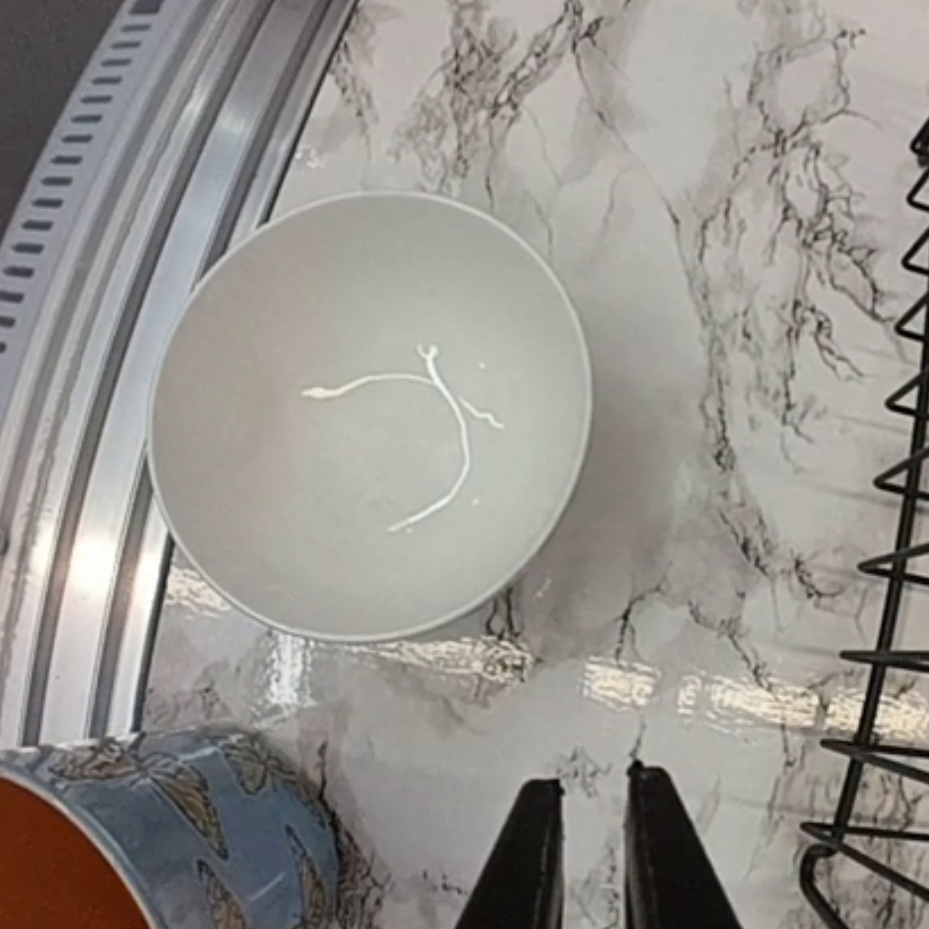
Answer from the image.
Input: What sign is the patterned mug's horizontal offset from centre if leftward counts as positive, negative or positive?
a: negative
b: positive
Output: b
Input: Should someone push the patterned mug rightward, as the camera sees it, to bring it within the gripper's reach?
a: yes
b: no
Output: a
